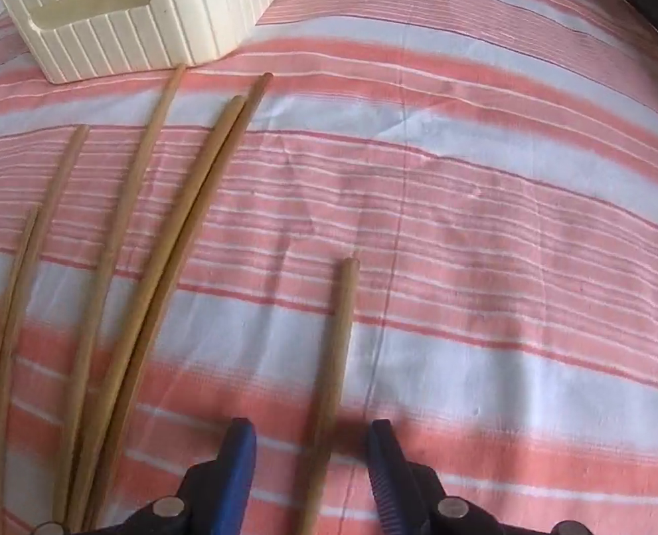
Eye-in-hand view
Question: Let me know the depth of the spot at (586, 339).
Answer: ~13.0 cm

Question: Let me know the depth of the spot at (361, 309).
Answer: ~13.9 cm

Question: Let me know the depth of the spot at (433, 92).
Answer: ~19.1 cm

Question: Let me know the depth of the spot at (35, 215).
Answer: ~16.5 cm

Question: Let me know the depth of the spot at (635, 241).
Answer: ~15.0 cm

